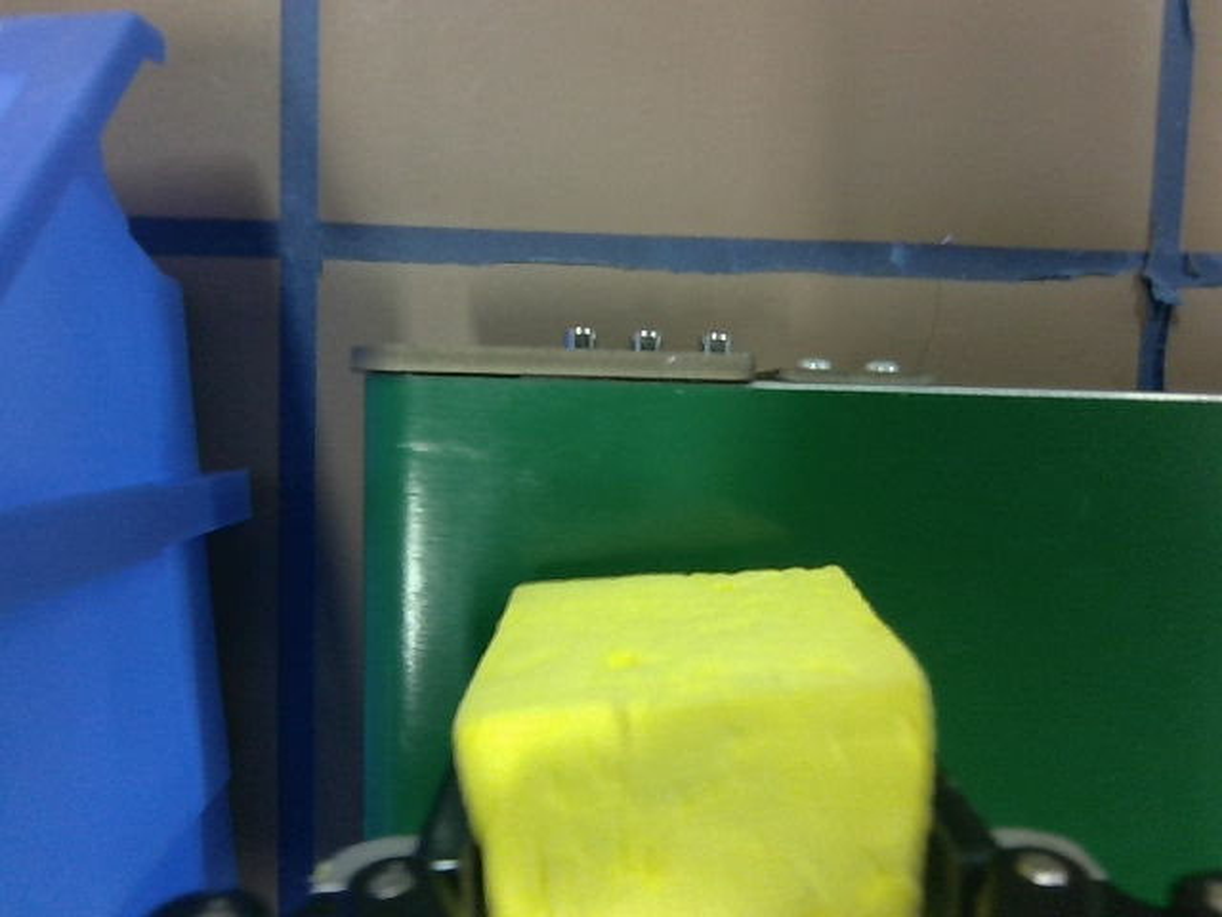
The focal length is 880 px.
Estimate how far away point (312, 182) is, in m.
0.236
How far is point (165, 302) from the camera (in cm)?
22.2
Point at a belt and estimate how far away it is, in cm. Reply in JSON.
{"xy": [1032, 537], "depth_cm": 18.6}
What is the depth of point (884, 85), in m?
0.241
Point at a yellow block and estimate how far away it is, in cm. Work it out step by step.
Pixel: (697, 746)
Edge pixels: (453, 742), (934, 742)
Span in the image = 934 - 453 = 481 px
Actual span ≈ 6.8 cm
Distance from the camera = focal length * actual span / span in the image = 880 * 6.8 / 481 = 12.4 cm
